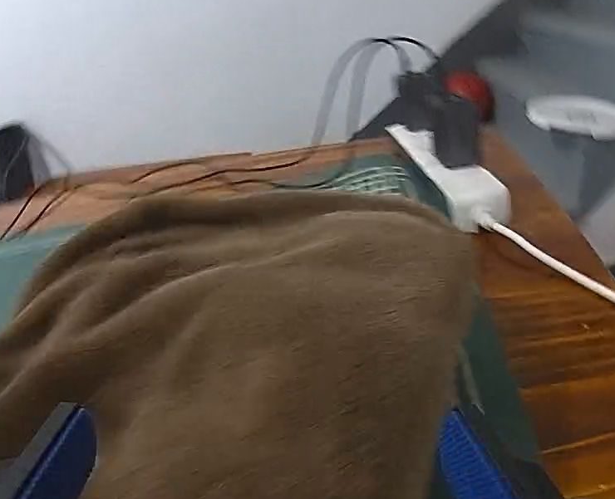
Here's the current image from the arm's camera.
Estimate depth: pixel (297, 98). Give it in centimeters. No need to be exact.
about 199 cm

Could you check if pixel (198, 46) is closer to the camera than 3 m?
yes

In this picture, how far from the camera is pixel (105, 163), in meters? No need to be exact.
about 2.10 m

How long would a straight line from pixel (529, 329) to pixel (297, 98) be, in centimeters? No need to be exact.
about 180 cm

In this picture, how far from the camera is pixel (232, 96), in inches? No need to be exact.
about 78 in

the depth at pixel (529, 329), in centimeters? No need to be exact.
about 32 cm

